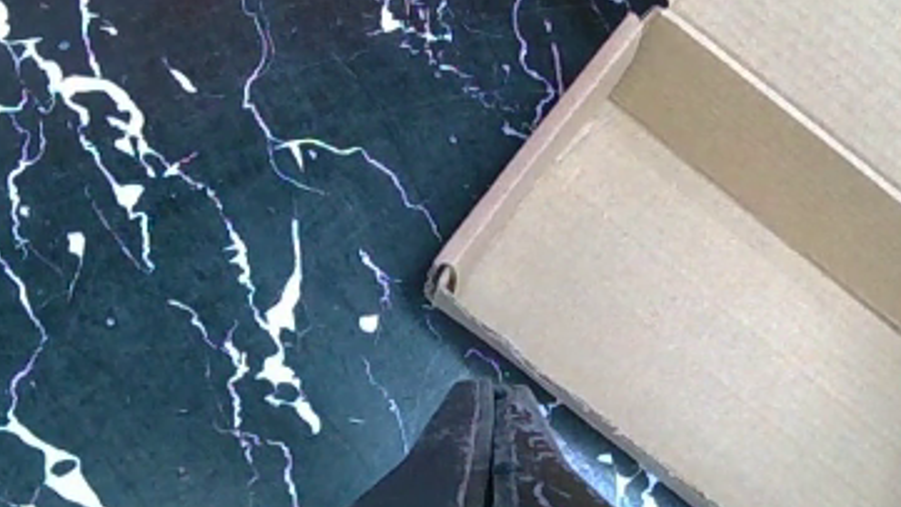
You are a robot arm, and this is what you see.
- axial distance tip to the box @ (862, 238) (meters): 0.12
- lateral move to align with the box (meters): right by 0.11
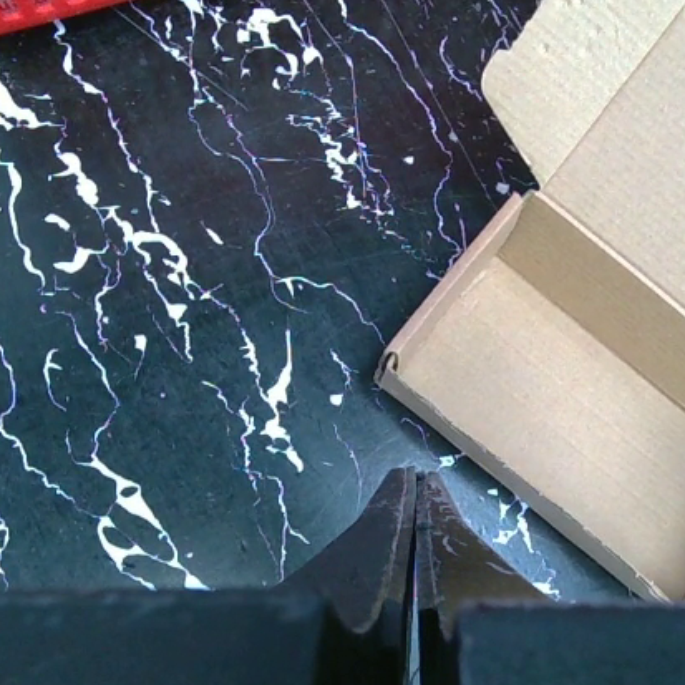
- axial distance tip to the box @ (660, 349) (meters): 0.13
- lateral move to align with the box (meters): right by 0.11
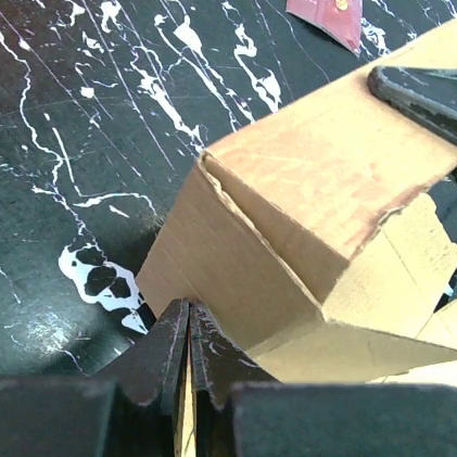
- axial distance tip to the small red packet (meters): 0.26
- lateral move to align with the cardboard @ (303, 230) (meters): right by 0.03
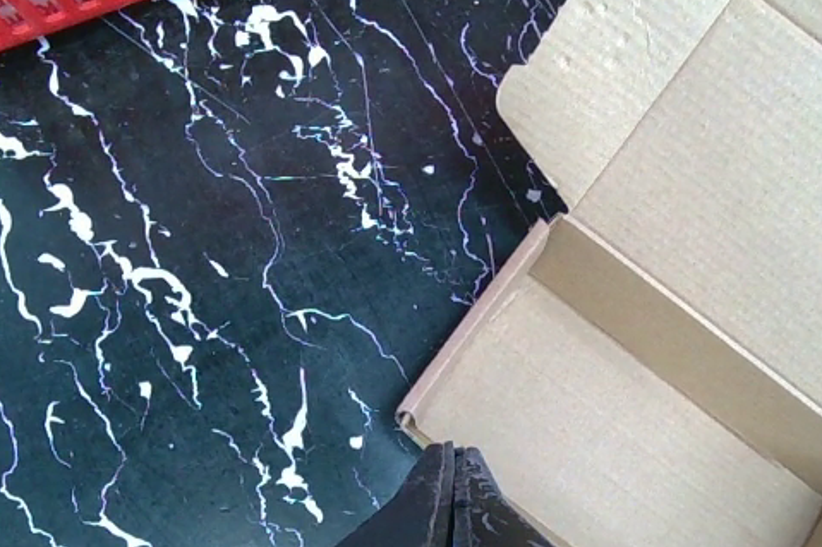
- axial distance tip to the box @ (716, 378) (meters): 0.10
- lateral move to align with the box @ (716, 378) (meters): right by 0.11
